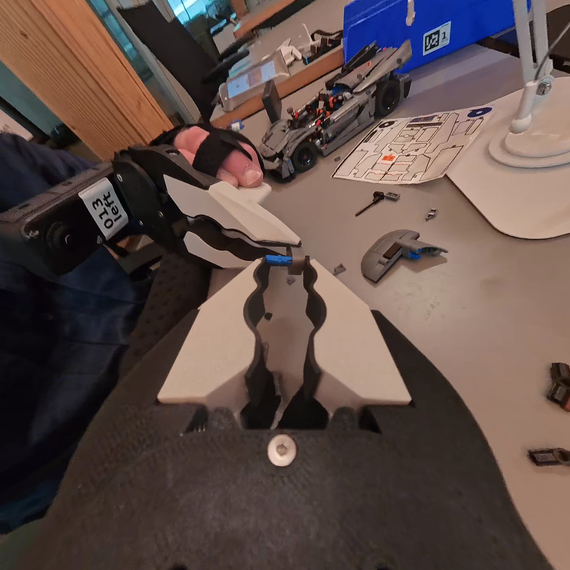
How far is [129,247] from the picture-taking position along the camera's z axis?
1.253 meters

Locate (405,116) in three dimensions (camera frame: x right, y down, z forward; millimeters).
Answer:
(192, -268, 380)

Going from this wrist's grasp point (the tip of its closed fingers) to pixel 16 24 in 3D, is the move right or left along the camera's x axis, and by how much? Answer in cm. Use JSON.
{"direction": "left", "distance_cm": 53.6}

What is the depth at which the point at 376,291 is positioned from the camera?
233mm

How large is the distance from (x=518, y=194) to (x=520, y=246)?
6.3 centimetres

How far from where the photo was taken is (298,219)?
0.345m

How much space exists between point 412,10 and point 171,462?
440mm

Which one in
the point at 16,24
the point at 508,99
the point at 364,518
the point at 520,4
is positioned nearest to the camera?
the point at 364,518

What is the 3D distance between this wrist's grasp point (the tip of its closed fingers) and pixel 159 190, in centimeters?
11.3

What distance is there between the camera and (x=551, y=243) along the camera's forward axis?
194 millimetres

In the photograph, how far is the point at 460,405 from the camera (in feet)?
0.204

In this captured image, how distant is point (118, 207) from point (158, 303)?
0.533 feet

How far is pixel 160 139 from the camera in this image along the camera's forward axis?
0.635 feet

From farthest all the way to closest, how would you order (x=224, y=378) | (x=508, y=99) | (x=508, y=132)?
(x=508, y=99) > (x=508, y=132) > (x=224, y=378)

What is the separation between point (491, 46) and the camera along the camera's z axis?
1.297 ft

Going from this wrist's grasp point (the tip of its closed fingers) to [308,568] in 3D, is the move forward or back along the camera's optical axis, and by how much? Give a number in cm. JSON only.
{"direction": "back", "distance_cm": 11.6}

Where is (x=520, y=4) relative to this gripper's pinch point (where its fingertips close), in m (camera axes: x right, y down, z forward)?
(0.213, -0.240, 0.064)

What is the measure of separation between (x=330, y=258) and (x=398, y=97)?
0.326 m

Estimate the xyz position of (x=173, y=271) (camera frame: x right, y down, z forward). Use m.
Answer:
(-0.168, -0.020, 0.360)

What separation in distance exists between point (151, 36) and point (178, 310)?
1.435 meters

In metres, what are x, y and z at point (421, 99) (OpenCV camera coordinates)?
(0.221, -0.300, 0.388)

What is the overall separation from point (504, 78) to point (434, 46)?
16.7cm

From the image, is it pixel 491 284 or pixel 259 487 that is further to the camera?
pixel 491 284

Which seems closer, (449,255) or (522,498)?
(522,498)

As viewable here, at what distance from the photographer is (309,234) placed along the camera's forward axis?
318mm

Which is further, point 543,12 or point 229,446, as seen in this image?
point 543,12

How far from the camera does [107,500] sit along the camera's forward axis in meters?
0.043
